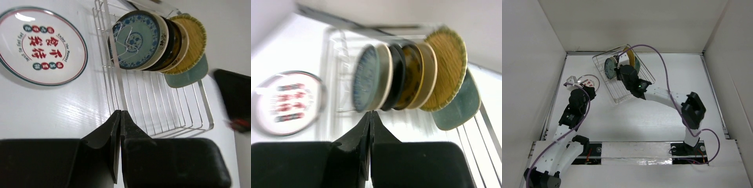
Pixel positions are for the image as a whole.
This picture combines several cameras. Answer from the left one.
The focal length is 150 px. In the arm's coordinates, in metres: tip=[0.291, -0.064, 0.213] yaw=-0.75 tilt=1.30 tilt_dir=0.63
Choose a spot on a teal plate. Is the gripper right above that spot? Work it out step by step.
Teal plate: pixel (135, 39)
Spot straight below the gripper: (65, 133)
Error right in the picture ≈ 0.121 m
Error up in the picture ≈ 0.232 m
Picture right, in the arm's axes = (cos(yaw), sin(yaw)) = (cos(-0.75), sin(-0.75)) = (0.732, -0.682)
Picture up, in the arm's axes = (-sin(yaw), cos(yaw)) = (0.682, 0.732)
Move = error right · picture right + error up · picture up = 0.121 · (0.732, -0.682) + 0.232 · (0.682, 0.732) = (0.247, 0.087) m
Target = tip + move = (0.291, -0.064) + (0.247, 0.087) = (0.538, 0.023) m
Length of the move = √(0.247² + 0.087²) = 0.262 m
Lined up (within 0.02 m)? 0.262 ≥ 0.02, so no
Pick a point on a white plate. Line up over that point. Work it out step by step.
White plate: pixel (43, 47)
Spot straight below the gripper: (65, 133)
Error right in the picture ≈ -0.070 m
Error up in the picture ≈ 0.172 m
Picture right, in the arm's axes = (cos(yaw), sin(yaw)) = (cos(-0.75), sin(-0.75)) = (0.732, -0.682)
Picture up, in the arm's axes = (-sin(yaw), cos(yaw)) = (0.682, 0.732)
Move = error right · picture right + error up · picture up = -0.070 · (0.732, -0.682) + 0.172 · (0.682, 0.732) = (0.066, 0.174) m
Target = tip + move = (0.291, -0.064) + (0.066, 0.174) = (0.357, 0.110) m
Length of the move = √(0.066² + 0.174²) = 0.186 m
Lined up to begin with (within 0.02 m)? 0.186 ≥ 0.02, so no
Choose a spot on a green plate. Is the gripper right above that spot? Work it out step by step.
Green plate: pixel (188, 72)
Spot straight below the gripper: (65, 133)
Error right in the picture ≈ 0.303 m
Error up in the picture ≈ 0.185 m
Picture right, in the arm's axes = (cos(yaw), sin(yaw)) = (cos(-0.75), sin(-0.75)) = (0.732, -0.682)
Picture up, in the arm's axes = (-sin(yaw), cos(yaw)) = (0.682, 0.732)
Move = error right · picture right + error up · picture up = 0.303 · (0.732, -0.682) + 0.185 · (0.682, 0.732) = (0.348, -0.071) m
Target = tip + move = (0.291, -0.064) + (0.348, -0.071) = (0.639, -0.135) m
Length of the move = √(0.348² + (-0.071)²) = 0.355 m
Lined up (within 0.02 m)? 0.355 ≥ 0.02, so no
